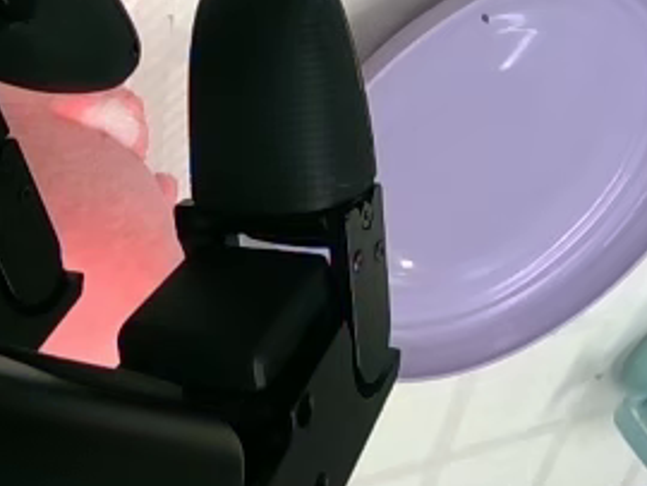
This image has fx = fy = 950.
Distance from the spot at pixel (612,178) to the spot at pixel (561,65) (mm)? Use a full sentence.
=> The vector from the spot at pixel (561,65) to the spot at pixel (612,178) has a length of 74 mm.
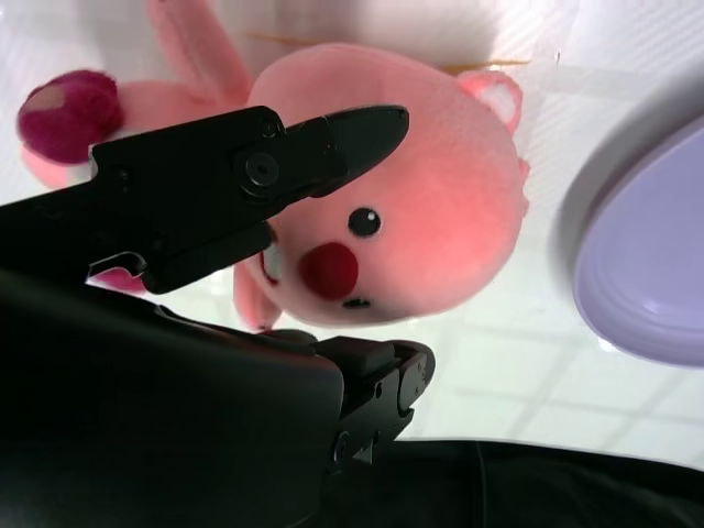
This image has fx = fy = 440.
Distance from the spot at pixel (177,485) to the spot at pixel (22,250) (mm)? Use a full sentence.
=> The vector from the spot at pixel (22,250) to the spot at pixel (177,485) has a length of 40 mm.
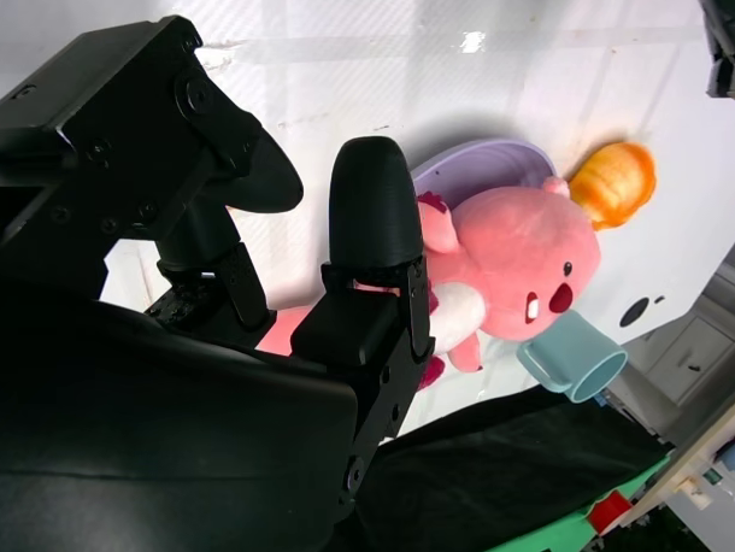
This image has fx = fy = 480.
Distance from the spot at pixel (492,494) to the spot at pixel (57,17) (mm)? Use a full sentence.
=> The vector from the spot at pixel (57,17) to the spot at pixel (492,494) has a length of 982 mm.
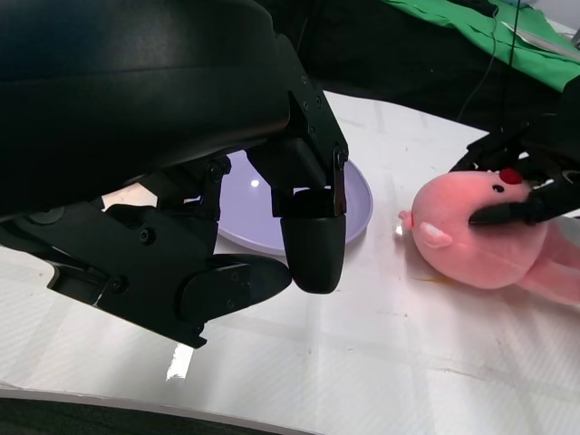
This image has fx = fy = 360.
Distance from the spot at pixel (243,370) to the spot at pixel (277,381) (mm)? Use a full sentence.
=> The vector from the spot at pixel (277,381) to the spot at pixel (243,370) has a length of 24 mm.
